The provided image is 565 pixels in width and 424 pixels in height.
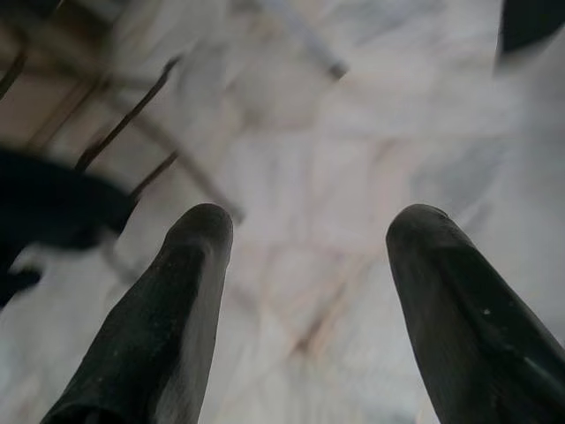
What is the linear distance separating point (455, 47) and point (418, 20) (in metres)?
0.11

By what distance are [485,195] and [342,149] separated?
30.5cm

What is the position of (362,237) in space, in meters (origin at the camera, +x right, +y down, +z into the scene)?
(0.159, 0.051, 0.755)

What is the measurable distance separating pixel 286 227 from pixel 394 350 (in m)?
0.35

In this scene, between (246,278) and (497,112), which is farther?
(246,278)

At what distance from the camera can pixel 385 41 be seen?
80.4 cm

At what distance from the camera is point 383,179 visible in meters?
0.77

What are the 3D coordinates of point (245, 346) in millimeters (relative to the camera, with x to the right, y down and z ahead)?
(-102, 324, 856)

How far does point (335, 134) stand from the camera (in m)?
0.82

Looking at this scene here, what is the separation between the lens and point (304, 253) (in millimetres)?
807

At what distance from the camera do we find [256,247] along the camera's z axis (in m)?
0.87

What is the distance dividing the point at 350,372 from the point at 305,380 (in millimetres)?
107

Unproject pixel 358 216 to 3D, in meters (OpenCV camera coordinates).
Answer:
(0.154, 0.007, 0.768)

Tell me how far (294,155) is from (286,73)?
0.22m

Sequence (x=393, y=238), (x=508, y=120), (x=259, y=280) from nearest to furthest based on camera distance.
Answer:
(x=393, y=238) → (x=508, y=120) → (x=259, y=280)

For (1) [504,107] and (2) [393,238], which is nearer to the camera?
(2) [393,238]

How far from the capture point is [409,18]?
790 millimetres

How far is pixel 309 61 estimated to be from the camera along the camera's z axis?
0.87 meters

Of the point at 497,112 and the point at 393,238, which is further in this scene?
the point at 497,112

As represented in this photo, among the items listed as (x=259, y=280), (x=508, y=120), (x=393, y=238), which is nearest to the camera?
(x=393, y=238)

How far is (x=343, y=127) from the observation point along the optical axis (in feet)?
2.67

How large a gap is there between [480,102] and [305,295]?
21.75 inches

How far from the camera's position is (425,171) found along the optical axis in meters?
0.74
